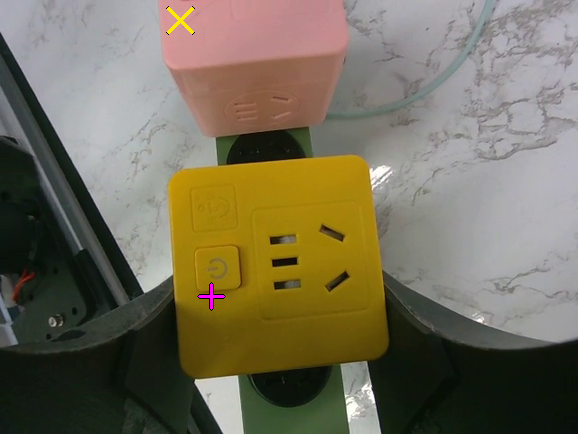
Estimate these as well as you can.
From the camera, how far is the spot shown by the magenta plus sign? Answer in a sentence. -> I'd say 3.8in.
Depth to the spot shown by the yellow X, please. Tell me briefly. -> 4.2in or so.
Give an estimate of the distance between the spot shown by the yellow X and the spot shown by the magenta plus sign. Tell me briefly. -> About 3.3in, straight-line.
